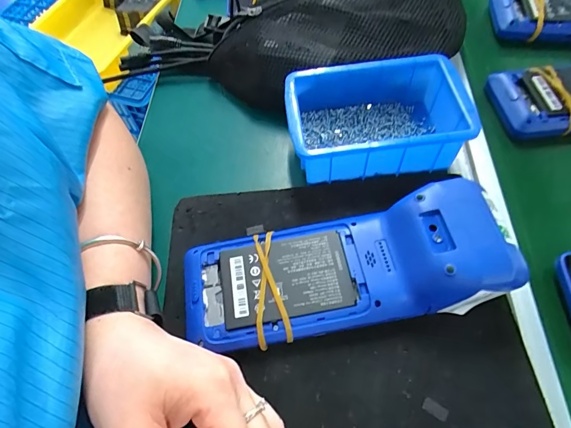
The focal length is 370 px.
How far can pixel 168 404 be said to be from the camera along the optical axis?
0.588 ft

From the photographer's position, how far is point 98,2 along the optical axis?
3.236 feet

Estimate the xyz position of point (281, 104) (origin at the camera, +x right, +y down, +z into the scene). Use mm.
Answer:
(-3, -106, 360)

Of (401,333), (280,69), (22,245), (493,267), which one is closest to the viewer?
(22,245)

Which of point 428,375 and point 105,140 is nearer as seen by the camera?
point 428,375

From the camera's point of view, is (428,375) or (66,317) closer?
(66,317)

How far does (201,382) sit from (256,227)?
0.478ft

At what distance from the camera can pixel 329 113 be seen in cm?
36.0

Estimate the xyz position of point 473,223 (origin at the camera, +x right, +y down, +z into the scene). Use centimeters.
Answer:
(12.2, 0.6, 24.1)

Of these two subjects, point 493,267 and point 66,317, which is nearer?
point 66,317

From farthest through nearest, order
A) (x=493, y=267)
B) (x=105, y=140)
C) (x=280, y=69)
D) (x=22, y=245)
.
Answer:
1. (x=280, y=69)
2. (x=105, y=140)
3. (x=493, y=267)
4. (x=22, y=245)

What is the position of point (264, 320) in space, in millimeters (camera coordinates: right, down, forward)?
(-14, 72, 252)

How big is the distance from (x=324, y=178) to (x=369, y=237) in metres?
0.077

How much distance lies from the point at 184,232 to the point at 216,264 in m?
0.052

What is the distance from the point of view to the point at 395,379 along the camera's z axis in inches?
9.64

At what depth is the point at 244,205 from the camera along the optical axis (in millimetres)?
320

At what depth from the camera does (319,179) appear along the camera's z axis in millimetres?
327

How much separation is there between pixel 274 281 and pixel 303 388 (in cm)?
7.2

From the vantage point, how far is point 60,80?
267 mm

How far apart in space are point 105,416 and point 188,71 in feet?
1.130

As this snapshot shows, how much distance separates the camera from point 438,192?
0.253 m

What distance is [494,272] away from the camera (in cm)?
23.0

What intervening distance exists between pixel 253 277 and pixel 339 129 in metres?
0.171
